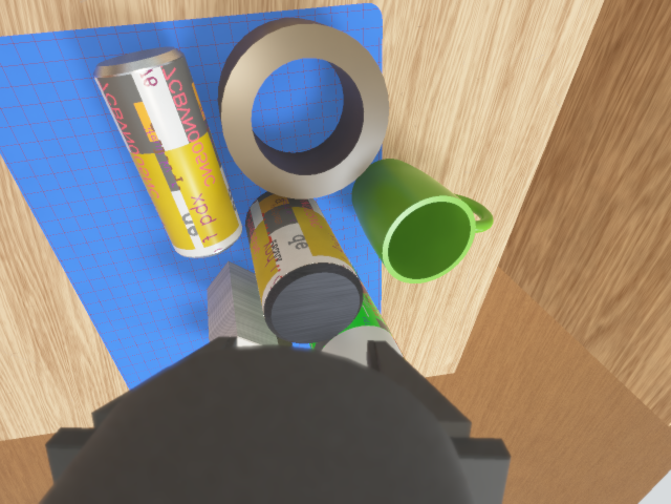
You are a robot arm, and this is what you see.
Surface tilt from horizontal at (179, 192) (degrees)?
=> 6°
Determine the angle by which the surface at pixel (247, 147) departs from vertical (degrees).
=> 90°
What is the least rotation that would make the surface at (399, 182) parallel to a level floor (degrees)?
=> 88°
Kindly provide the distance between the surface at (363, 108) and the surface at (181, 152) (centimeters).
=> 12 centimetres
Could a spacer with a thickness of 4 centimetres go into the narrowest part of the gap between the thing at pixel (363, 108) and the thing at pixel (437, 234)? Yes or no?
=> no
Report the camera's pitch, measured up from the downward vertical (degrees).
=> 37°
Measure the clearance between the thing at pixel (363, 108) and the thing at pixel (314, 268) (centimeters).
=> 1 centimetre
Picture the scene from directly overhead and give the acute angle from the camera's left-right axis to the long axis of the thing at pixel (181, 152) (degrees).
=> 81°
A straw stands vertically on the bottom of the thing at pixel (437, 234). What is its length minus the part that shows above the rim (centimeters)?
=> 8 centimetres
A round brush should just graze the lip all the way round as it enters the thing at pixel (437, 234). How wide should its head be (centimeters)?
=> 7 centimetres
